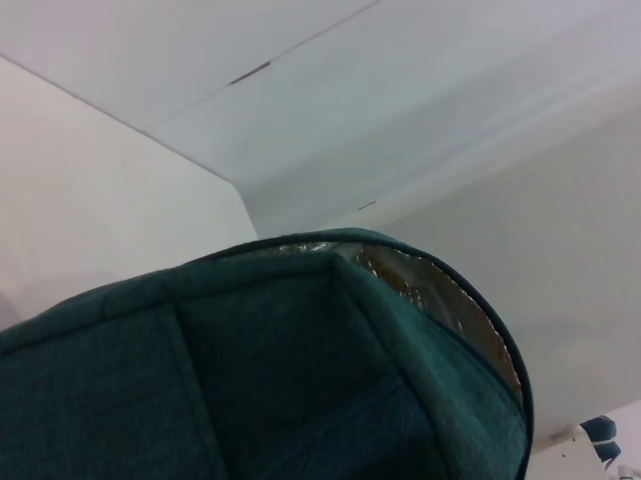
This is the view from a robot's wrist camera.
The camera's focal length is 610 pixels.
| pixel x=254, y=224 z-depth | 103.8 centimeters |
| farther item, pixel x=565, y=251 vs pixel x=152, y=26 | Pixel x=565, y=251 |
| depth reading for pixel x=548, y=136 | 126.0 centimeters |
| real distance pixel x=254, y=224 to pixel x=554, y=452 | 99.4 centimeters |
